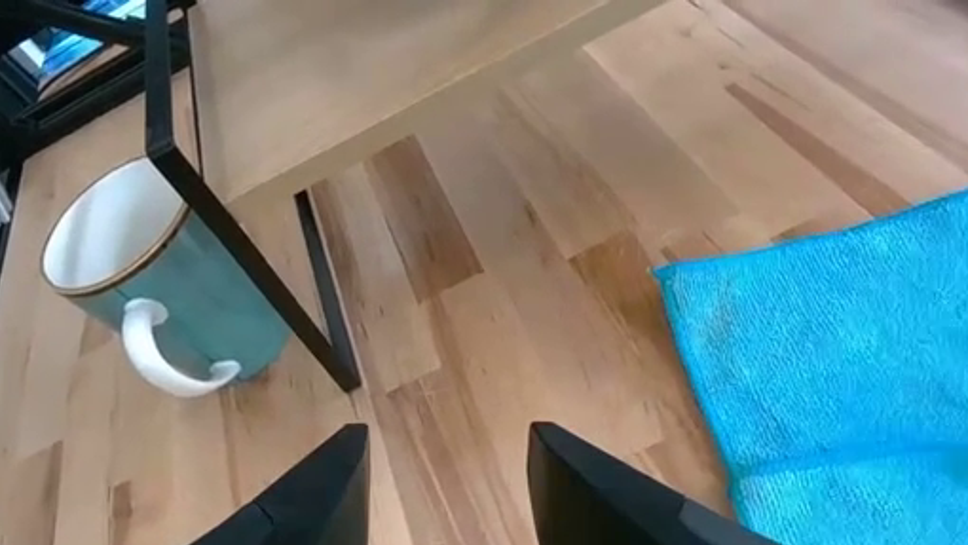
To bring the teal mug and the gripper together by moving only the gripper, which way should it go in the camera view: right or left? -> left
If someone blew on the teal mug from the side facing the middle of the photo, which way would it drift in the image, right or left? -> left
